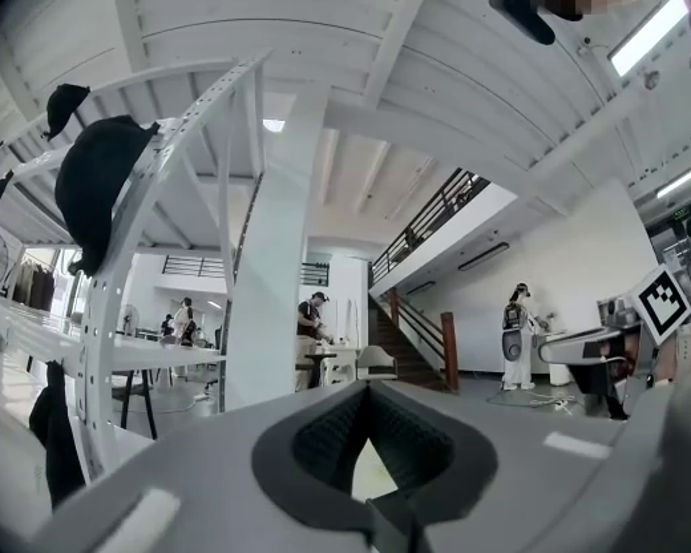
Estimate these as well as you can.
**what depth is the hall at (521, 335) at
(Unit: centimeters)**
Roughly 243.1 centimeters

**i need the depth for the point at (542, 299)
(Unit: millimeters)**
Roughly 2288 millimeters

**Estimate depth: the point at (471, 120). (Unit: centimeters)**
Roughly 135.7 centimeters

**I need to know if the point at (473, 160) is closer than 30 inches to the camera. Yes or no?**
No

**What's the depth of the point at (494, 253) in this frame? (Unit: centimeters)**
Roughly 307.6 centimeters

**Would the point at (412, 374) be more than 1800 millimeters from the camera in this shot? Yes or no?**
Yes

